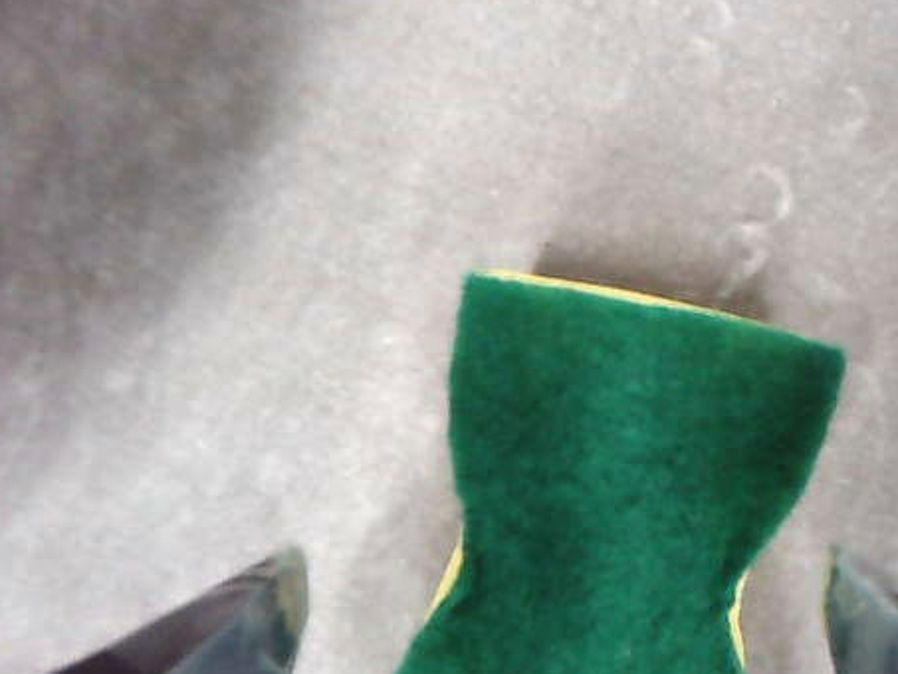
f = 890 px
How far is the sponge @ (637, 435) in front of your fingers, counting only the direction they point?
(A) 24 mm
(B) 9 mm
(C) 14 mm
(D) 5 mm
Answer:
(A)
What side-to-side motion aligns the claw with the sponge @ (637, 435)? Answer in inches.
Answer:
0.5 in to the right.
